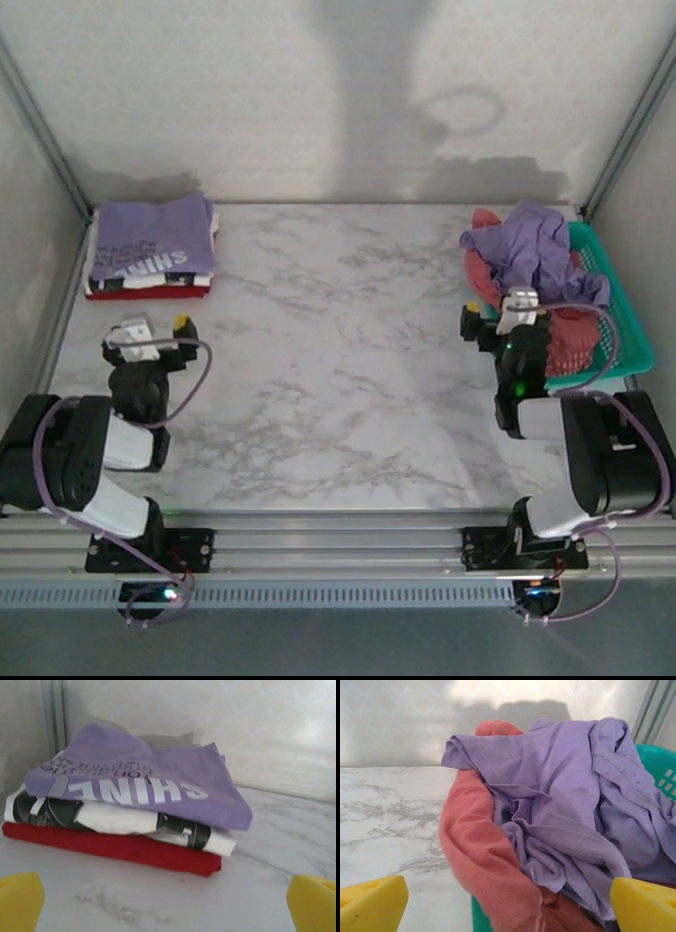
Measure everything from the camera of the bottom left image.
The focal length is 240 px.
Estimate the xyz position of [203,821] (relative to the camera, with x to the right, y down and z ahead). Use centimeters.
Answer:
(3.7, 1.6, 25.8)

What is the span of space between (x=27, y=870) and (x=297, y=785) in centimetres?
48.6

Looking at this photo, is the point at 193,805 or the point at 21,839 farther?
the point at 21,839

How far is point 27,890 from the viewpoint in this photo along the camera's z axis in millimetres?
84

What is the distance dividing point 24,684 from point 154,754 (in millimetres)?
244

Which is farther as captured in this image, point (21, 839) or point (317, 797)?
point (317, 797)

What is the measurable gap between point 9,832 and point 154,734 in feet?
1.032

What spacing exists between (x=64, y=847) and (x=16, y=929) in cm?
20.8

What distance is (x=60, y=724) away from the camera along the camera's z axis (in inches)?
19.32

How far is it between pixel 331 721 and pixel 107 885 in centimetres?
44.9

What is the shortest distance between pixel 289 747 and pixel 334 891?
0.438 meters

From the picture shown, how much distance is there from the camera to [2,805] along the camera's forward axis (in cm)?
37.4

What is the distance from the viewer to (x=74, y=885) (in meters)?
0.241

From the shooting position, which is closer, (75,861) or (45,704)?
(75,861)

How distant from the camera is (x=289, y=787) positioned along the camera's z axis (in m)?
0.496

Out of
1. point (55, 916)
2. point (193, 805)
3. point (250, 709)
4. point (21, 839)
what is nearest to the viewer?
point (55, 916)

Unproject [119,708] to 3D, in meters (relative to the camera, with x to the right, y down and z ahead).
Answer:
(-0.094, -0.189, 0.470)

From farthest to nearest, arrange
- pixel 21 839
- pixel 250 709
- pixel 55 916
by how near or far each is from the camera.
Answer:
1. pixel 250 709
2. pixel 21 839
3. pixel 55 916

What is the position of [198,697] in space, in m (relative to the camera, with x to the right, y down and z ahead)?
(0.055, -0.193, 0.438)

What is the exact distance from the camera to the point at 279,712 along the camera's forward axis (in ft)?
1.407

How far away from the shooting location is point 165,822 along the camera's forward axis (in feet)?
0.832

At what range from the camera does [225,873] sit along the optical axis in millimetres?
285

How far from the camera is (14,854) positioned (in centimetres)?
26.4
